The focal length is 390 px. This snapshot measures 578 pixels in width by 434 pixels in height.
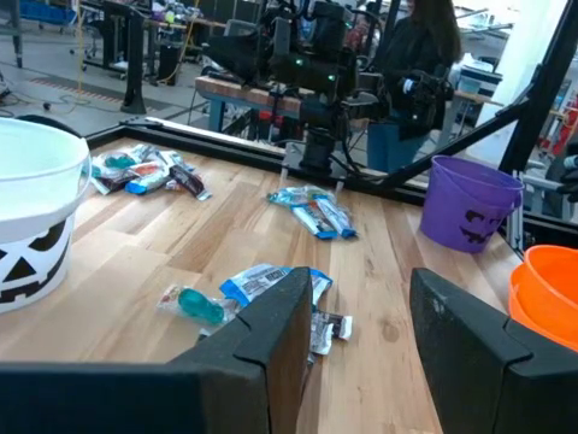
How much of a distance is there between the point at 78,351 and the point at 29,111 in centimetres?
404.2

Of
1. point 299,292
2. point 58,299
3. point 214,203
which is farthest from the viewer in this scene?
point 214,203

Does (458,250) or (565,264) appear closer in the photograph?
(565,264)

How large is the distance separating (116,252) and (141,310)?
9.9 cm

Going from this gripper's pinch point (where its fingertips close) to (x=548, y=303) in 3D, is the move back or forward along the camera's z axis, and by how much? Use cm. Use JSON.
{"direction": "forward", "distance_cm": 16.0}

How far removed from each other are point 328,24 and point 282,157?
28.4 centimetres

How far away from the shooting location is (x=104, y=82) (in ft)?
16.767

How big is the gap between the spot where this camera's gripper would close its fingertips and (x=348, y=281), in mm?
350

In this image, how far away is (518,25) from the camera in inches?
162.57

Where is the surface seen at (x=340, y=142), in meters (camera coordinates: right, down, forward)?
(0.107, -0.152, 0.797)

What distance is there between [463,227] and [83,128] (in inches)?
141.03

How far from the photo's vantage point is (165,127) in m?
0.824

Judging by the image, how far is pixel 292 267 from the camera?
45.6 cm

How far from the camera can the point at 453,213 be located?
1.880 ft

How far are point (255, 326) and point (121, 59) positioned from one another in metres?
5.927

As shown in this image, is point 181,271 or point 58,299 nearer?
point 58,299

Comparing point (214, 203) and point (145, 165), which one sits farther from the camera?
point (145, 165)

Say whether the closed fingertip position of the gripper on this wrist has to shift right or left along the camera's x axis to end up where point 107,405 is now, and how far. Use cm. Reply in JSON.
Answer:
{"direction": "left", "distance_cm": 3.8}

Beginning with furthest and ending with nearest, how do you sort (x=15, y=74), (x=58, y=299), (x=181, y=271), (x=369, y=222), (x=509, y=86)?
(x=15, y=74)
(x=509, y=86)
(x=369, y=222)
(x=181, y=271)
(x=58, y=299)

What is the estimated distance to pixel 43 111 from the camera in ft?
12.093

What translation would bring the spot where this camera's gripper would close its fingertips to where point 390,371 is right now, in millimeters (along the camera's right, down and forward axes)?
(66, 114, 220)

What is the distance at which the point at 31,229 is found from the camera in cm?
29.5

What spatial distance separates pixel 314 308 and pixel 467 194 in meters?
0.323

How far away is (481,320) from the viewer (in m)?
0.071

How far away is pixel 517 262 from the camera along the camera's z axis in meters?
0.587

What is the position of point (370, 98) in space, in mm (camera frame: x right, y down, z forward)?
(179, -259, 839)

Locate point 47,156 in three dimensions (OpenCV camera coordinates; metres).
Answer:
(-0.220, -0.056, 0.381)
